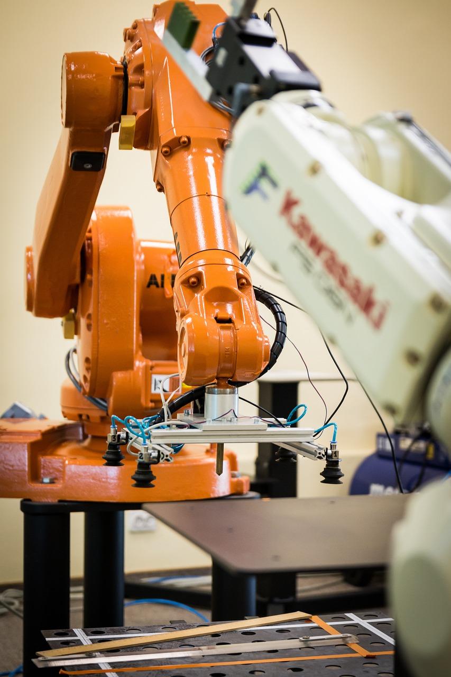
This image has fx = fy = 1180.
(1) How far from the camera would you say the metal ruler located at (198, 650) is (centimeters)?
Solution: 181.8
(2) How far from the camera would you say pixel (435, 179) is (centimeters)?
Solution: 133.7
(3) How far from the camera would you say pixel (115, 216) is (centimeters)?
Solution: 230.1
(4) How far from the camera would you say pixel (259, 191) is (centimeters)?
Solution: 131.6
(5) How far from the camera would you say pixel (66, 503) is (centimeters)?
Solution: 215.0
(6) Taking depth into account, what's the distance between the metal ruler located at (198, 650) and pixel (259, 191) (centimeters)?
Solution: 82.2
